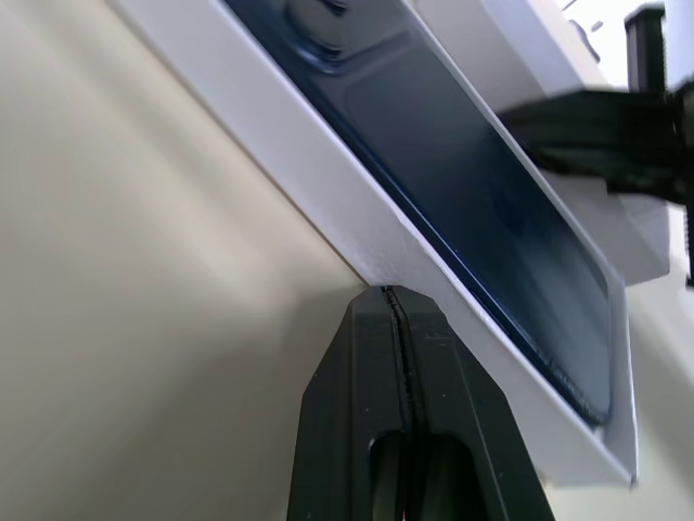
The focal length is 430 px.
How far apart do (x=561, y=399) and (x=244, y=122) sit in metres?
0.09

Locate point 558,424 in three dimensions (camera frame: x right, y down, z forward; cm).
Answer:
(4.8, 3.7, 9.7)

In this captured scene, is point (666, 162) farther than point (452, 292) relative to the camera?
Yes

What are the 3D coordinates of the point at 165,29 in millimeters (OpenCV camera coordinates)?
(-39, -50, 90)

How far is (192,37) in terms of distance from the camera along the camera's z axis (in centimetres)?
8.8

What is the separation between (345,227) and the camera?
0.09m

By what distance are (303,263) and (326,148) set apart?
1.05 inches

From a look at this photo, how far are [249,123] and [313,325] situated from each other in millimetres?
46

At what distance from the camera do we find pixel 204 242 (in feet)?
0.28

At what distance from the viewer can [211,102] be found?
0.09 metres

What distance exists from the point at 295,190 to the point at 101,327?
0.05 meters

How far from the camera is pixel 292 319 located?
3.60 inches

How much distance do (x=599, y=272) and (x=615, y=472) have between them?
82 mm

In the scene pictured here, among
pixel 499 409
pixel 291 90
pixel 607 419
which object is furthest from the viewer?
pixel 607 419

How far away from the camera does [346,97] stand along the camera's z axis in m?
0.09

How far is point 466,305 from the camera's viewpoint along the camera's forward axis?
0.296 feet

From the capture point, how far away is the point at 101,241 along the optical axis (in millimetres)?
74

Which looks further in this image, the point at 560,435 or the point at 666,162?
the point at 666,162

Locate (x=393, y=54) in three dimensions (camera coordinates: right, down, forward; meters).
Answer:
(0.013, -0.061, 0.123)

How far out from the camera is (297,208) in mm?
101

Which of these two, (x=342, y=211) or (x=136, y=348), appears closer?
(x=136, y=348)

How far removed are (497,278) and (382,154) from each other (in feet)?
0.13

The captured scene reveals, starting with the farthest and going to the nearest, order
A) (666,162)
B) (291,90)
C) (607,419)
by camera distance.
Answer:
(666,162)
(607,419)
(291,90)
